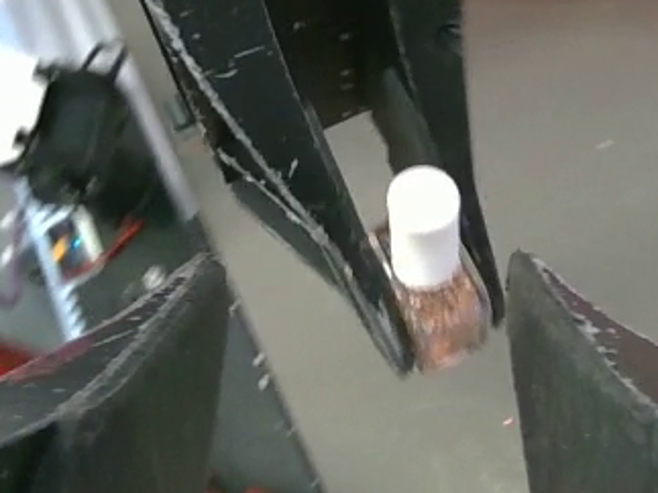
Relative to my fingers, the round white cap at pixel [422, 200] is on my right.
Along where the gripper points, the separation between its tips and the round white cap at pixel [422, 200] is 1.0 in.
